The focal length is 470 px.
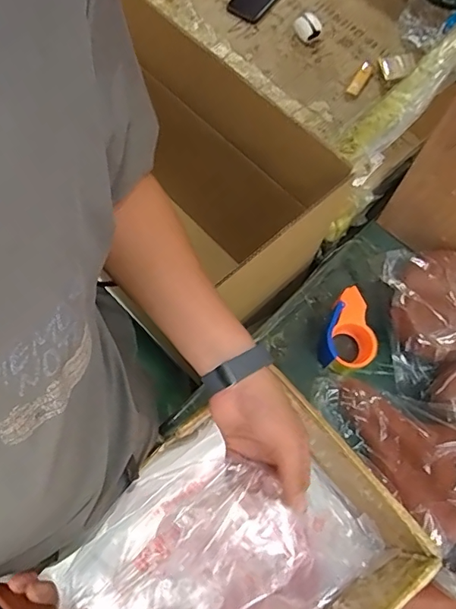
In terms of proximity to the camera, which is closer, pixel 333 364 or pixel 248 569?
pixel 248 569

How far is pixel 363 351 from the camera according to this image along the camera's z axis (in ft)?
2.64

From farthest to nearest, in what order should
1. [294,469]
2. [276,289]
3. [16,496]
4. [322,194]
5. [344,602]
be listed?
[276,289]
[322,194]
[344,602]
[294,469]
[16,496]

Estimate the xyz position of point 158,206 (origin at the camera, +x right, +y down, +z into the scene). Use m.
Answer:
(-0.068, -0.093, 0.455)

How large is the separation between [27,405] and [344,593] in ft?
1.75

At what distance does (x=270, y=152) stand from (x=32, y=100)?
2.197 ft

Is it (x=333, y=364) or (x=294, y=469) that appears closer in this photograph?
(x=294, y=469)

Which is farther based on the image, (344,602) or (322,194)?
(322,194)

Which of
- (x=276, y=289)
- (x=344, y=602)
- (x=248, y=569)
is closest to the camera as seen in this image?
(x=344, y=602)

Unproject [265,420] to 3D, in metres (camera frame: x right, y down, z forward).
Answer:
(0.033, 0.107, 0.425)

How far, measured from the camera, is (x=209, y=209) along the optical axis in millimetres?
1049

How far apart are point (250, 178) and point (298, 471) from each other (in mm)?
636

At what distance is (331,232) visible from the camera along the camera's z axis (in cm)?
86.7

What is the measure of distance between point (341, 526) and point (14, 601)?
0.44 m

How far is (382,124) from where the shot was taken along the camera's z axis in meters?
0.86

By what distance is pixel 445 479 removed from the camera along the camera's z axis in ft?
2.12

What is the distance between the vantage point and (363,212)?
2.890ft

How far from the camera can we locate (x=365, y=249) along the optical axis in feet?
2.98

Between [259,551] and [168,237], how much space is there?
484 mm

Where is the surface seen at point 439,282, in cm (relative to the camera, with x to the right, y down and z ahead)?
(32.6, -3.0, 76.8)

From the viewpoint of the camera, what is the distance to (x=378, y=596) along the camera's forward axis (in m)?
0.53

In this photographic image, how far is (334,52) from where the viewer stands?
0.96m

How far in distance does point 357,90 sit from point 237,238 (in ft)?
1.16
